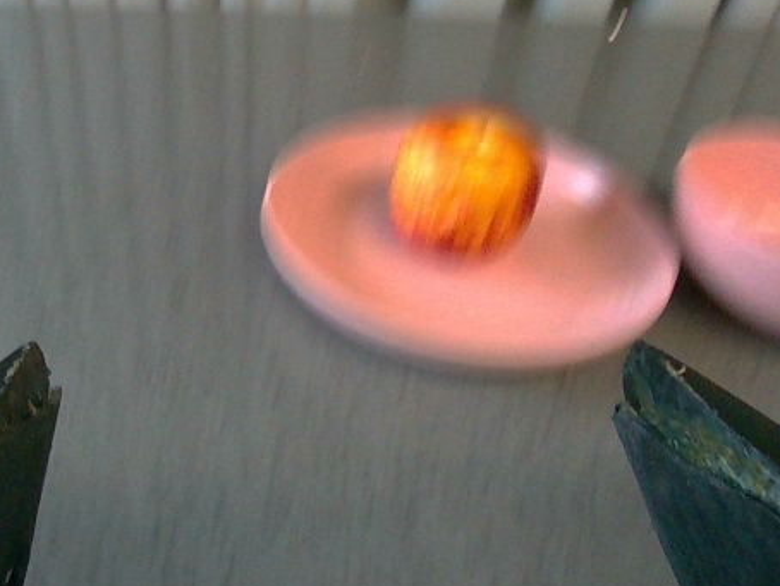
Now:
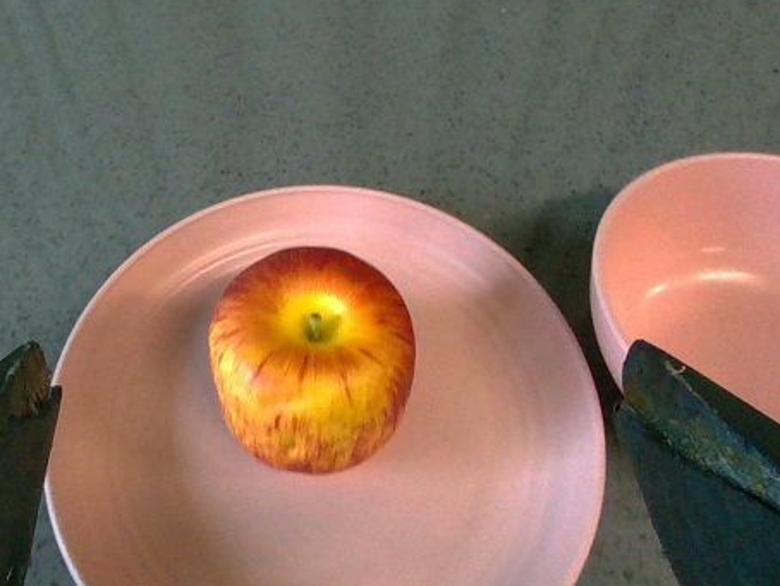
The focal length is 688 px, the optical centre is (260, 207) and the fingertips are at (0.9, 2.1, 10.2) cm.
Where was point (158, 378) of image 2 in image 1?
[338, 218]
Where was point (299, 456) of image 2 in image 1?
[450, 224]
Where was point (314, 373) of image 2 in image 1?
[473, 161]
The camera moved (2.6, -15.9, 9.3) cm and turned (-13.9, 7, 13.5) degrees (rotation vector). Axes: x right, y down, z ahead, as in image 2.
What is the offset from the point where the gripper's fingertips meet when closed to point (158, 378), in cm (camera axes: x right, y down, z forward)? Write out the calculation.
Match in image 1: (338, 218)
Lens distortion: small
Without the rotation = (338, 218) rotated by (13.9, -7, -13.5) degrees = (235, 41)
Disparity in y = 41 − 378 = -337 px
Pixels from centre = 41 − 207 = -166 px
Depth = (focal length × move down − pixels from centre × move ahead) ÷ disparity = (688 × (-15.9) − (-166) × 9.3) ÷ (-337) = (-10939.2 − (-1543.8)) ÷ (-337) = -9395.4 ÷ (-337) = 27.9 cm
Right of the camera = (x − centre x) × depth ÷ focal length = (158 − 260) × 27.9 ÷ 688 = -4.1 cm
Down from the camera = (y − centre y) × depth ÷ focal length = (378 − 207) × 27.9 ÷ 688 = 6.9 cm
Offset = (right, down, depth) − fingertips = (-4.1, 6.9, 27.9) − (0.9, 2.1, 10.2) = (-5.0, 4.8, 17.7) cm
If I closed now, would that point be between the fingertips? no
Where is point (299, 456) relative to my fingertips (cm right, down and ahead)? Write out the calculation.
Match in image 1: (450, 224)
Lens distortion: small
Without the rotation = (450, 224) rotated by (13.9, -7, -13.5) degrees = (346, 22)
Disparity in y = 22 − 456 = -434 px
Pixels from centre = 22 − 207 = -185 px
Depth = (focal length × move down − pixels from centre × move ahead) ÷ disparity = (688 × (-15.9) − (-185) × 9.3) ÷ (-434) = (-10939.2 − (-1720.5)) ÷ (-434) = -9218.7 ÷ (-434) = 21.2 cm
Right of the camera = (x − centre x) × depth ÷ focal length = (299 − 260) × 21.2 ÷ 688 = 1.2 cm
Down from the camera = (y − centre y) × depth ÷ focal length = (456 − 207) × 21.2 ÷ 688 = 7.7 cm
Offset = (right, down, depth) − fingertips = (1.2, 7.7, 21.2) − (0.9, 2.1, 10.2) = (0.3, 5.6, 11.0) cm
If I closed now, would that point be between the fingertips? no
